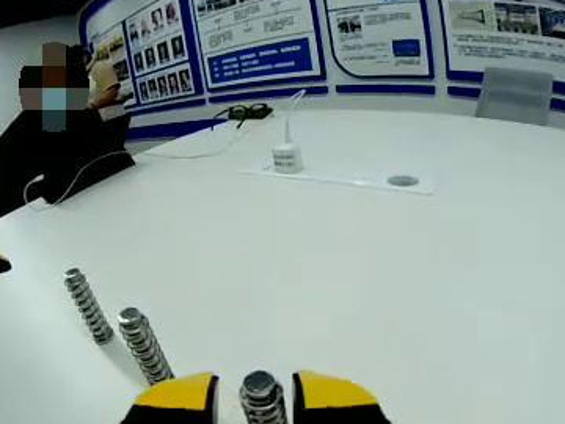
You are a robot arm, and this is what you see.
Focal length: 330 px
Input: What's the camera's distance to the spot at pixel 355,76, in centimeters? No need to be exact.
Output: Roughly 208 cm from the viewpoint.
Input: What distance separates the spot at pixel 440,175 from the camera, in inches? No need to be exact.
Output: Somewhere near 16 in.
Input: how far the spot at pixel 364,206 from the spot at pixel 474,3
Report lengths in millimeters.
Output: My estimate is 1918 mm.
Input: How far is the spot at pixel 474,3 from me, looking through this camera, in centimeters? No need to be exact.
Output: That's 140 cm.
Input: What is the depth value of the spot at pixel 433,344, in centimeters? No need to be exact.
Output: I'd estimate 17 cm.
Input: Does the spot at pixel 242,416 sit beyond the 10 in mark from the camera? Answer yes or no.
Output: no
